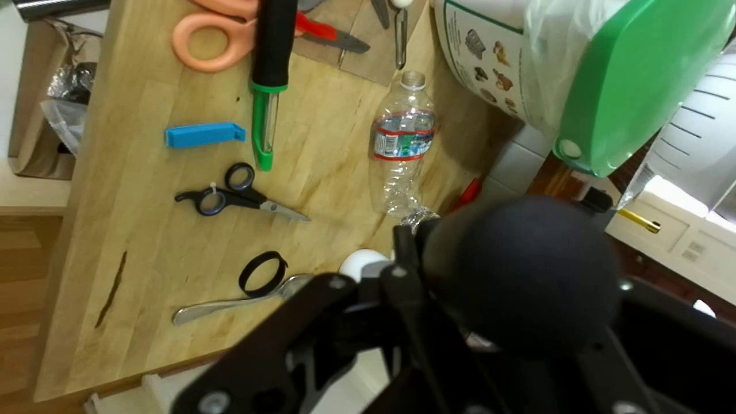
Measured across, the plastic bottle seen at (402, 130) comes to 71mm.
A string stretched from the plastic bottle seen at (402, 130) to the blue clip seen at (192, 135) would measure 226mm.
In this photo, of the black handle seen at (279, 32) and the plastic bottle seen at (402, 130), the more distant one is the plastic bottle.
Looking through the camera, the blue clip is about 333mm away.
